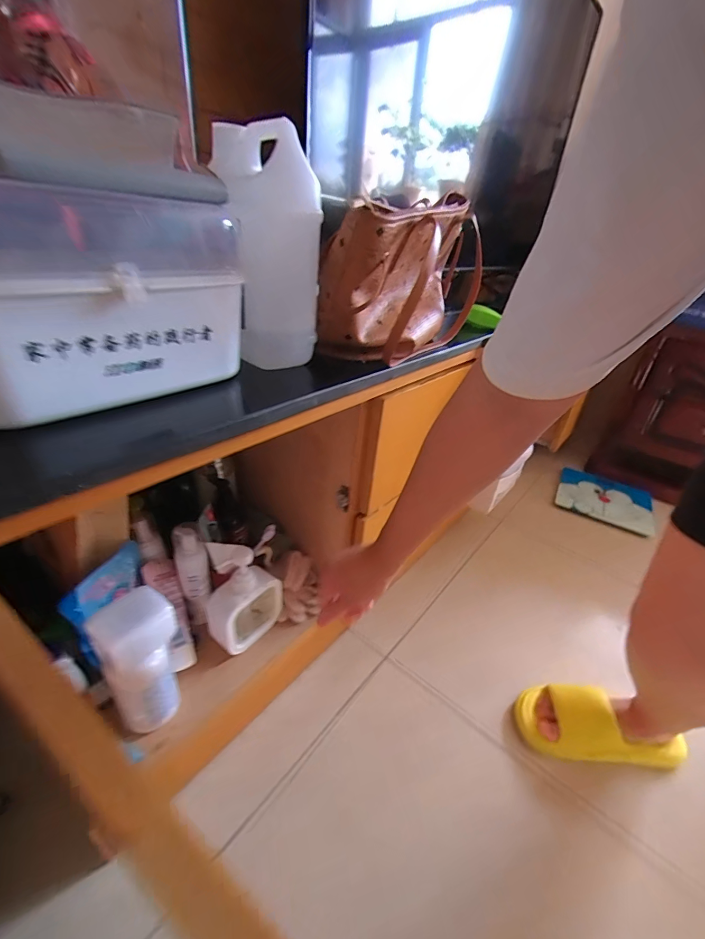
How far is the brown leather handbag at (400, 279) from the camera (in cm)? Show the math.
Opposite edges: (390, 205), (390, 366)
Real span: about 22.4 cm
Apparent span = 366 - 205 = 161 px
Focal length: about 400 px
Distance from the camera = focal length * real span / apparent span = 400 * 22.4 / 161 = 55.7 cm
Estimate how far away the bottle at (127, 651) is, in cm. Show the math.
Opposite edges: (120, 597), (168, 721)
Real span: about 16.9 cm
Apparent span = sqrt((168 - 120)^2 + (721 - 597)^2) = 133 px
Distance from the camera = focal length * real span / apparent span = 400 * 16.9 / 133 = 50.8 cm
